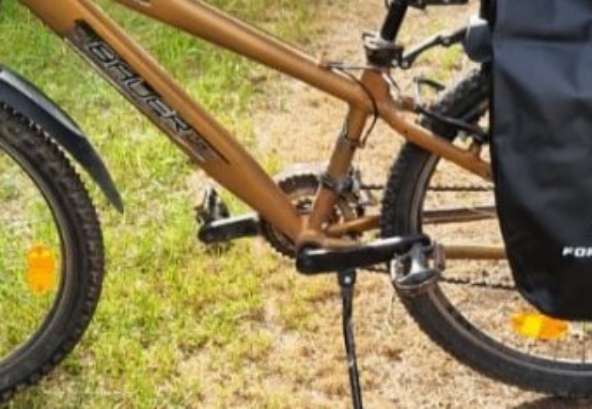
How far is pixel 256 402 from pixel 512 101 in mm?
1089

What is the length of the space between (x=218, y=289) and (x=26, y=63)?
1650 millimetres

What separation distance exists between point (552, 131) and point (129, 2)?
945mm

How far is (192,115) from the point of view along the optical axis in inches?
107

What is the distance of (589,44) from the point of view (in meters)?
2.44

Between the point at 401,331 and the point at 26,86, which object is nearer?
the point at 26,86

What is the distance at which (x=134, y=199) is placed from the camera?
3877 millimetres

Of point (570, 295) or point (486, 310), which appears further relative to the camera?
point (486, 310)

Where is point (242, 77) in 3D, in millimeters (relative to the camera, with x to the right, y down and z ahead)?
(-210, -501, 4622)

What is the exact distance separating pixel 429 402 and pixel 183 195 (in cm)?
121

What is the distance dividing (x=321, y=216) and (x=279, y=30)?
229cm

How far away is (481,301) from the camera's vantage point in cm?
334

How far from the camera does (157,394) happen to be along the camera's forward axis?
121 inches

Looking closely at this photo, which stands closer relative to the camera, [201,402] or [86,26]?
[86,26]

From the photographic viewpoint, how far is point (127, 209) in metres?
3.83

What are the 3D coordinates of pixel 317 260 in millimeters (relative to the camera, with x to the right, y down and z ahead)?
(51, 132, 2852)

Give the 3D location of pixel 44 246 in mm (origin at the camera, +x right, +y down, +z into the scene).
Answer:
(-630, 105, 2939)

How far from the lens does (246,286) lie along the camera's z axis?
3.46 m

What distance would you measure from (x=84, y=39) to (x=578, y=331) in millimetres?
1551

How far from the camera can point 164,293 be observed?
3.44m

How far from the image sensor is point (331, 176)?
2838 millimetres

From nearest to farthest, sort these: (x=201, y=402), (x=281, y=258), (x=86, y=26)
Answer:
(x=86, y=26) < (x=201, y=402) < (x=281, y=258)

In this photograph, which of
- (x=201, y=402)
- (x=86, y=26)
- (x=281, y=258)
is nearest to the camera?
(x=86, y=26)
